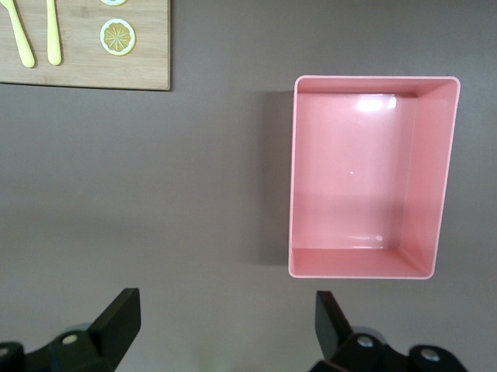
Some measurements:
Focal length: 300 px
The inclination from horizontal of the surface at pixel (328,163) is 0°.
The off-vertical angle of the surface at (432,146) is 5°.
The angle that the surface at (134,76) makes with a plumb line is 88°.
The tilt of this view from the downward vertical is 12°.
